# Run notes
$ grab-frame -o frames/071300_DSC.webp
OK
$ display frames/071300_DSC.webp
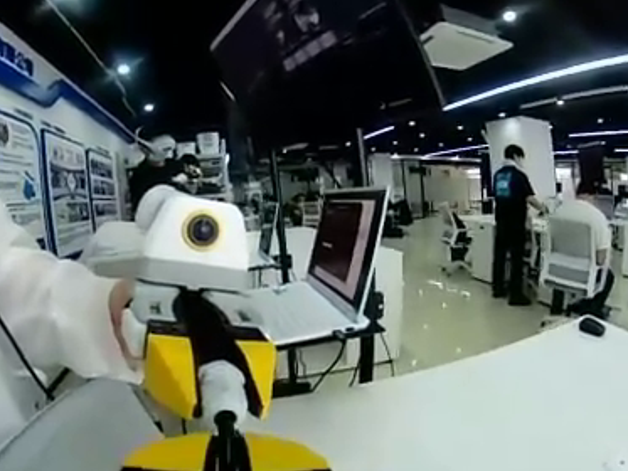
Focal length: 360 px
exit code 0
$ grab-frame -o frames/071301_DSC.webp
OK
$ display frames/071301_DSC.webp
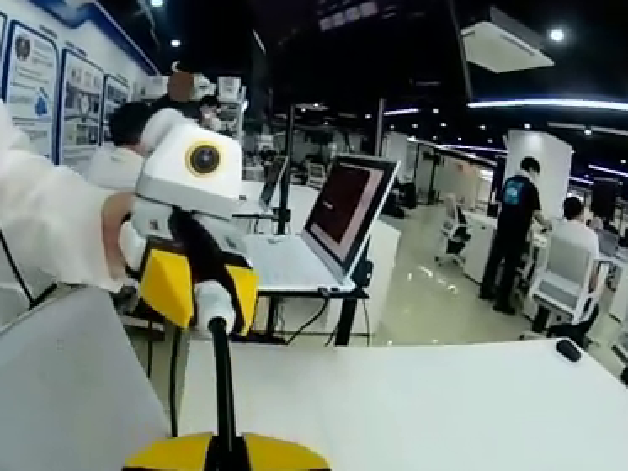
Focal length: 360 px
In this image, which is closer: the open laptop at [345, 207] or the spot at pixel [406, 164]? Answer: the open laptop at [345, 207]
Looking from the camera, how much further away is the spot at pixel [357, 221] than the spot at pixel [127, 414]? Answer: about 355 mm
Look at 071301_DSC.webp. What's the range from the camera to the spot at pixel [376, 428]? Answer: about 483 mm
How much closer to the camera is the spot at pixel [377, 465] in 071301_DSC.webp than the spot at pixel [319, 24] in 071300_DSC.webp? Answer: 153 mm
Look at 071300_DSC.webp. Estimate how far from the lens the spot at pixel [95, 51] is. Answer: about 2552 mm
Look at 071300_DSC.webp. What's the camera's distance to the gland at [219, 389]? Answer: about 139 mm
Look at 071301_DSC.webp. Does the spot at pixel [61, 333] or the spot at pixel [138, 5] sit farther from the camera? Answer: the spot at pixel [138, 5]
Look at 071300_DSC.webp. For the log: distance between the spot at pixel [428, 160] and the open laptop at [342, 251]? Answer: about 5477 mm
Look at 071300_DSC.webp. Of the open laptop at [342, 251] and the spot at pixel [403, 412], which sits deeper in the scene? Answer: the open laptop at [342, 251]
